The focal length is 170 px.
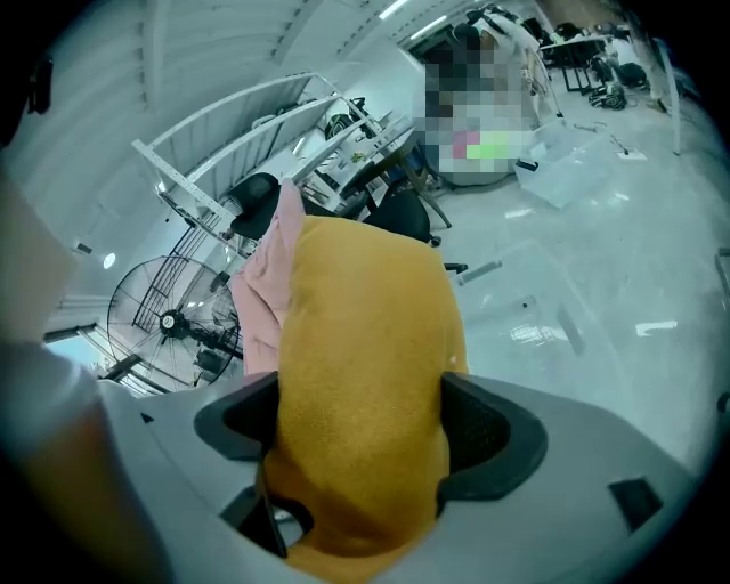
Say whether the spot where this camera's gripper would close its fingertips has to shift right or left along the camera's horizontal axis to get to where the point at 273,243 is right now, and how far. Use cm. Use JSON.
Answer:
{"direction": "left", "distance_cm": 25.5}

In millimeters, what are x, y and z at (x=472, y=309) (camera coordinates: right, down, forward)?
(515, 103, 720)

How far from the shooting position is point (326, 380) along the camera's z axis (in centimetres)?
8.3

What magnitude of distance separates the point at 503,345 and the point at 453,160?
144.4 centimetres

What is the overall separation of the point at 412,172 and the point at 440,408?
1.19m

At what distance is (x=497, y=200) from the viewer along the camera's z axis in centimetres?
92.8

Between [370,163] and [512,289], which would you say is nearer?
[512,289]

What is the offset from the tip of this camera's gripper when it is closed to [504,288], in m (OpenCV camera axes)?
(0.655, -0.051, 0.547)

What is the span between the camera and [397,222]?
0.72 metres

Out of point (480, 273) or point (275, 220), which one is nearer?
point (275, 220)

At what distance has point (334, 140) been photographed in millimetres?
1269

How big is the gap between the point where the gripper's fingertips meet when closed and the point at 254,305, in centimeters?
71.2

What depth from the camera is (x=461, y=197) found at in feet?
3.98

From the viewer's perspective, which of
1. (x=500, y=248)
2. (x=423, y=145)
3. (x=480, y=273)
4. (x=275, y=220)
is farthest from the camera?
(x=423, y=145)

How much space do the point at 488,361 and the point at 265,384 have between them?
0.77 metres

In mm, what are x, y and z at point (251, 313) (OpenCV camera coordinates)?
(-470, 108, 656)

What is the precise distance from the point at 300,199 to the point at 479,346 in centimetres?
80.7

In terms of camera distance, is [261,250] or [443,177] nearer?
[261,250]

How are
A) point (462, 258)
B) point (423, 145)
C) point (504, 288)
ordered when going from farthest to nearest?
point (423, 145), point (462, 258), point (504, 288)

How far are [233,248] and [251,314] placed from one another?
95.4cm

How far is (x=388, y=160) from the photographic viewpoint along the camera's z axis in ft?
2.78

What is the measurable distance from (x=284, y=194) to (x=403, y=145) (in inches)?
32.60

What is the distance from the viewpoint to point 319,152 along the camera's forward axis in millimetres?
1160

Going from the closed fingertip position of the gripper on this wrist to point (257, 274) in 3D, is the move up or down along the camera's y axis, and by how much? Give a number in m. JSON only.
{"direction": "up", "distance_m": 0.101}

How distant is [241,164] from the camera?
1.08 meters

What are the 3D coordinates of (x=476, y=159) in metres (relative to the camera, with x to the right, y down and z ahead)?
(0.854, -0.965, 0.972)

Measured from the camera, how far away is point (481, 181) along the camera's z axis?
3.436 ft
